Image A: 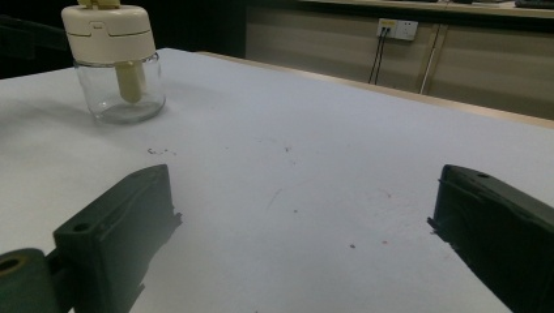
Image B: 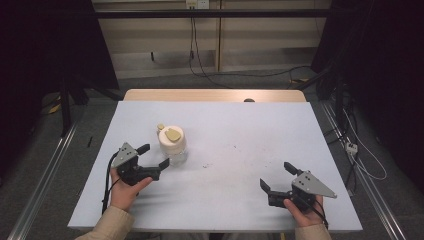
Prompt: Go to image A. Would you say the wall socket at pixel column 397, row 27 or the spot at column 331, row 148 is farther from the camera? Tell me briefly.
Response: The wall socket at pixel column 397, row 27, I'd say.

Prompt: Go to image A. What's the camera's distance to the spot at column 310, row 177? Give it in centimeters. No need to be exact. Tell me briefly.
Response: About 24 cm from the camera.

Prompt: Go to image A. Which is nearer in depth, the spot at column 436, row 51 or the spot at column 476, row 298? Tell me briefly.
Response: That's the spot at column 476, row 298.

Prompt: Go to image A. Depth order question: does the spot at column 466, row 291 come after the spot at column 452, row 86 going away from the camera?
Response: No.

